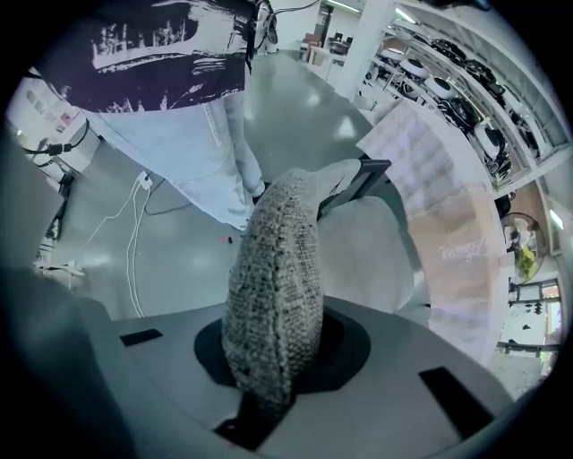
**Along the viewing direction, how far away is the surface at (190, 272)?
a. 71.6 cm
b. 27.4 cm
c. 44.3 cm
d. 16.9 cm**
a

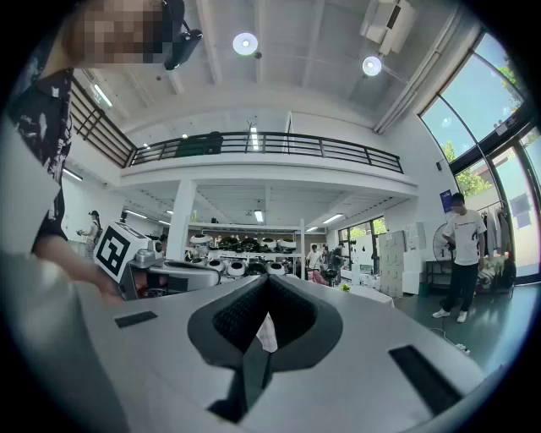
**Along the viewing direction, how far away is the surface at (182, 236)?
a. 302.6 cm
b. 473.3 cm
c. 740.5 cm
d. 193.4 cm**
d

